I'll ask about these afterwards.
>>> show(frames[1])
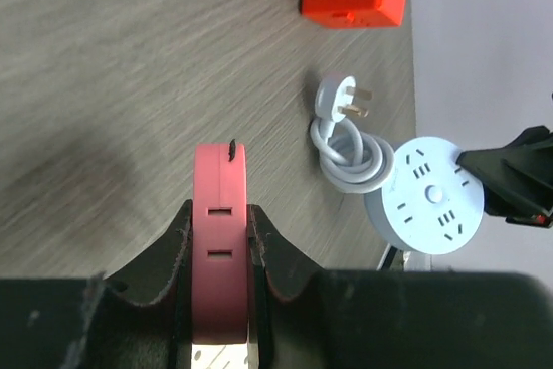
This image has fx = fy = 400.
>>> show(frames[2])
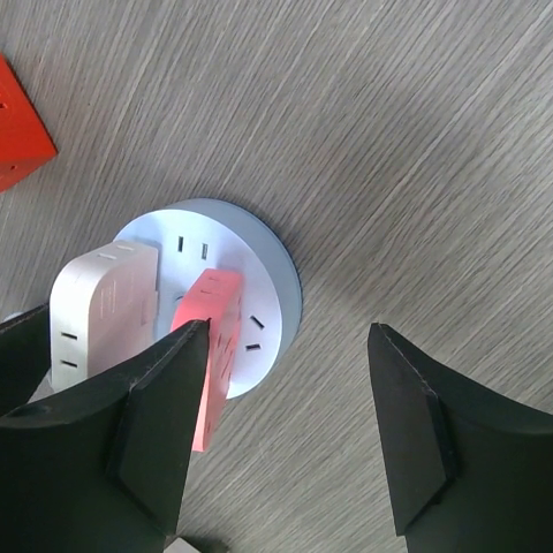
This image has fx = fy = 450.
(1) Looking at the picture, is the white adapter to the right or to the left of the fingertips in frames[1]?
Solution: right
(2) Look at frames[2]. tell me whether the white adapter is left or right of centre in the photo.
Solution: left
